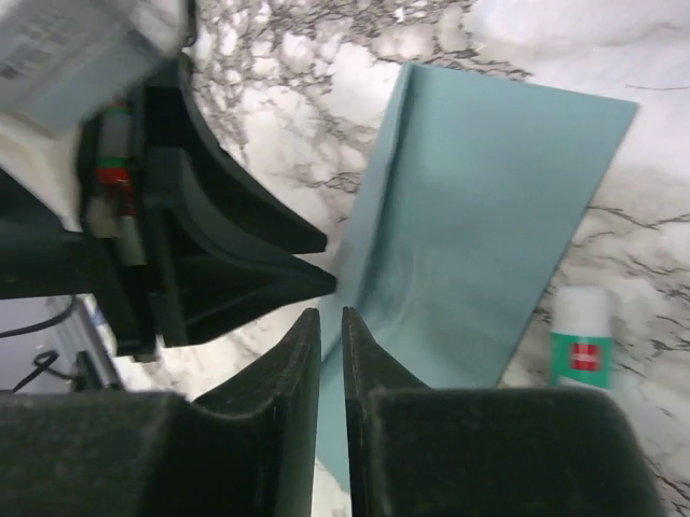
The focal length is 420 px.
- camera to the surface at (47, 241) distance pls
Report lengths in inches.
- 5.2 in
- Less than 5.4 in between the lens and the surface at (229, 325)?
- No
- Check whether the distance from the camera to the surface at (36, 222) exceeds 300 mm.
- No
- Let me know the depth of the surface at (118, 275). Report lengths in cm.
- 13.5 cm
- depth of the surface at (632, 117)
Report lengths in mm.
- 149 mm
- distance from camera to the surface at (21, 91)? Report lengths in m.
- 0.089 m
